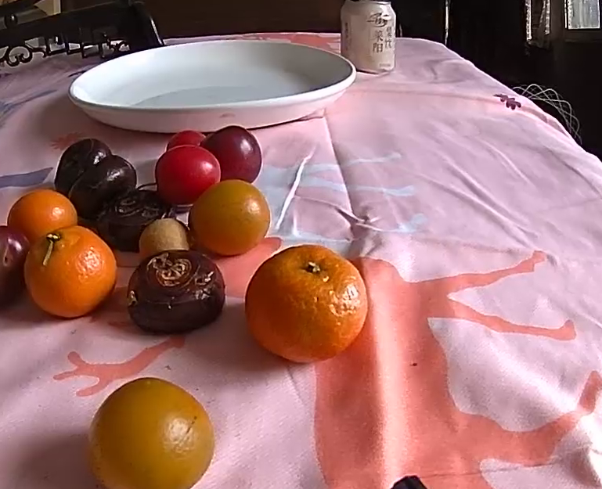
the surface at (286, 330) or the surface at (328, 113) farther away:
The surface at (328, 113).
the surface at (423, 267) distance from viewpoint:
23 centimeters.
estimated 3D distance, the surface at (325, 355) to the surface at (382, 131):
25 centimeters.
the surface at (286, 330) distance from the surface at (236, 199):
8 centimeters.
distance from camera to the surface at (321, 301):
16 centimeters.
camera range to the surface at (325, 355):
17 centimeters.
